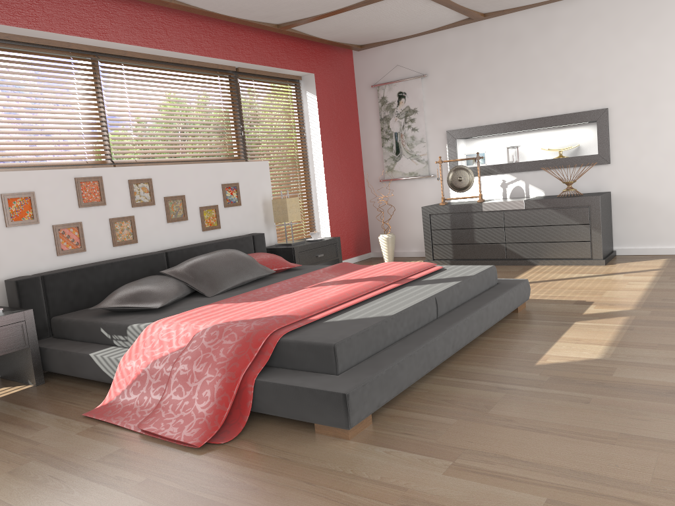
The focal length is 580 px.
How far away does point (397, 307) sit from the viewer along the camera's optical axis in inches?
112

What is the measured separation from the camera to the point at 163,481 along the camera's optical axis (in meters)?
1.97

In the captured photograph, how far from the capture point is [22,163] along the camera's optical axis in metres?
3.87

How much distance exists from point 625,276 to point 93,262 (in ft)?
12.9

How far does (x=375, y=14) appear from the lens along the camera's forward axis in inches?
199

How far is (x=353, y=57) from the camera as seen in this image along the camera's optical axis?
6.80 metres

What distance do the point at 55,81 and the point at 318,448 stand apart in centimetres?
331

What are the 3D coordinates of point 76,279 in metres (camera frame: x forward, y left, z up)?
(3.66, 1.64, -0.16)

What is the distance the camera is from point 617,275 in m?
4.61

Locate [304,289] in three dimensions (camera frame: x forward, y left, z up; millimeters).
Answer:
(3316, 189, -208)

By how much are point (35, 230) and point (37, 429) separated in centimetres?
153

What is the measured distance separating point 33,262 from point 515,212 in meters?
4.01

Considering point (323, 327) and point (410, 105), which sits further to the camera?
point (410, 105)

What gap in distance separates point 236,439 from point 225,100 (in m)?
3.83

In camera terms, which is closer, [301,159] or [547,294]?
[547,294]

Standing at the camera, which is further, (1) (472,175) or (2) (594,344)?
(1) (472,175)

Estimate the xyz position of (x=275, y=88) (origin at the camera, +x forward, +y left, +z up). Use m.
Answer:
(6.04, 0.64, 1.70)

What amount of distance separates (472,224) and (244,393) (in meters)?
3.84

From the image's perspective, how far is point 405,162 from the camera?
6.61 metres

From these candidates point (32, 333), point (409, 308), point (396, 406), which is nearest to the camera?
point (396, 406)

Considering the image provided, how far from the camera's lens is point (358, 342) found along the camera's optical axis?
244 centimetres

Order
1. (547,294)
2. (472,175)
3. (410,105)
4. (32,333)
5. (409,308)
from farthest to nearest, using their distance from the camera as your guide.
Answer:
(410,105) > (472,175) > (547,294) > (32,333) > (409,308)

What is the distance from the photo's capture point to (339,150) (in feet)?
21.5
